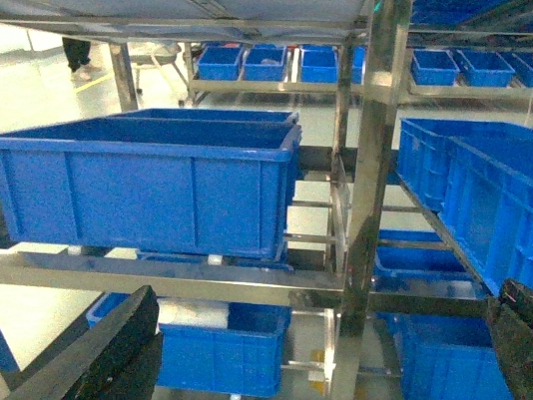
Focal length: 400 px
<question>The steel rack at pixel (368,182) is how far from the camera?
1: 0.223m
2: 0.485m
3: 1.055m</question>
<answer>2</answer>
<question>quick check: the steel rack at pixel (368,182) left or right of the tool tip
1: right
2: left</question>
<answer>1</answer>
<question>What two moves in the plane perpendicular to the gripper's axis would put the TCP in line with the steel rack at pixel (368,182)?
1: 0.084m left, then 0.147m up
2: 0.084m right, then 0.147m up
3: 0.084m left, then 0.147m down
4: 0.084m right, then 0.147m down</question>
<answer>4</answer>
